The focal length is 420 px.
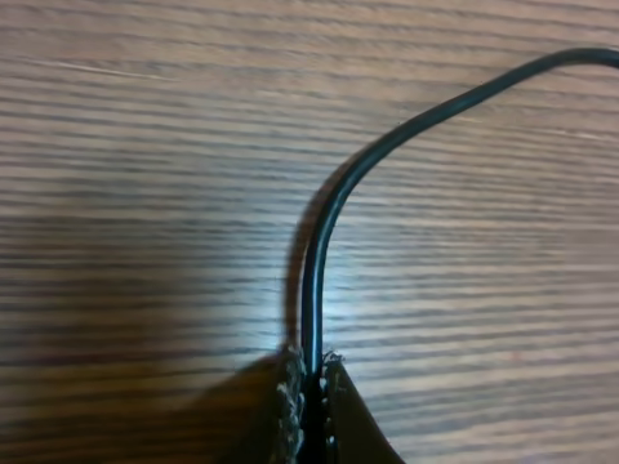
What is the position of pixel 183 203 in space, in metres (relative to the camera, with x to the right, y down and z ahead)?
(-0.032, -0.007, 0.106)

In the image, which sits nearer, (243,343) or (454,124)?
(243,343)

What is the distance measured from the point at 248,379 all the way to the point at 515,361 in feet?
0.25

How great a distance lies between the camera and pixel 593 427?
0.12 m

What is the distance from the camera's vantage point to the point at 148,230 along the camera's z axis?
0.10 m

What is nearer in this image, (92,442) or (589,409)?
(92,442)

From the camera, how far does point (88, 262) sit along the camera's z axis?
0.10 m

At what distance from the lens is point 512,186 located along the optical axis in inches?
5.23

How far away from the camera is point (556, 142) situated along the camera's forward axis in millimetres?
141

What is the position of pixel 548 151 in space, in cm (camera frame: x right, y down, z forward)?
(8.1, -2.7, 14.0)

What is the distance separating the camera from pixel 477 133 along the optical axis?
0.440ft

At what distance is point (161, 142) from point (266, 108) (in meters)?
0.03

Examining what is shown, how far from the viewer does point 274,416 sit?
0.07 meters

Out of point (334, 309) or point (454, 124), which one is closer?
point (334, 309)

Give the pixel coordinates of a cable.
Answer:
[421, 123]

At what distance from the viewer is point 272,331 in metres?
0.10

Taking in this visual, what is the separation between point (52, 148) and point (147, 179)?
0.076 ft

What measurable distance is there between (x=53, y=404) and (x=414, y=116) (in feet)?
0.40
